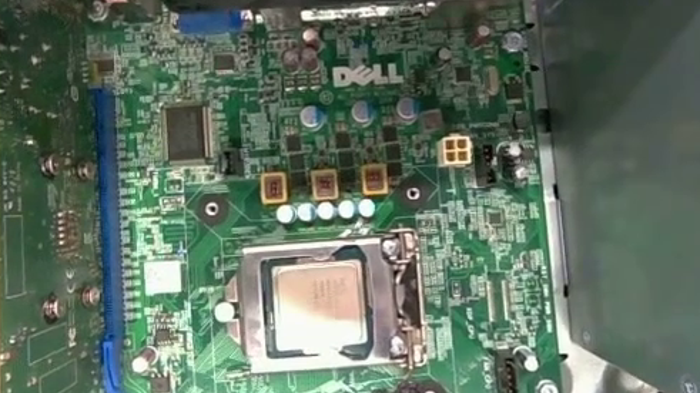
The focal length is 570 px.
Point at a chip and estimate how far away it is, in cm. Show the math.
Location: (188, 121)
Endpoints: (187, 104), (187, 161)
Apparent size = 161 - 104 = 57 px
Physical size ≈ 2.1 cm
Depth = focal length × physical size / apparent size = 570 × 2.1 / 57 = 21.0 cm
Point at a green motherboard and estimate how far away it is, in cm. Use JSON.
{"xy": [297, 197], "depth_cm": 21.0}
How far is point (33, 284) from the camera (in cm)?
15.2
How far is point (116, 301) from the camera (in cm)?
19.9
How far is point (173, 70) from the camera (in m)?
0.21
